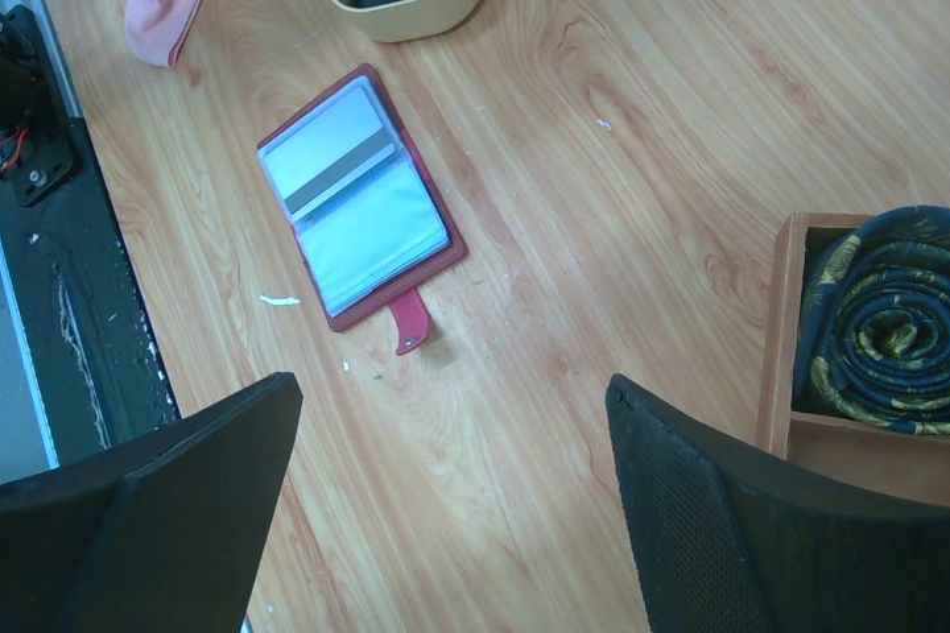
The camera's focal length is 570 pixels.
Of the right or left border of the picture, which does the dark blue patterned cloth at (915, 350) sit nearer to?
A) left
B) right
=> B
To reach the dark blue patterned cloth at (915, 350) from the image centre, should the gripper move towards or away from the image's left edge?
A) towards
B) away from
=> B
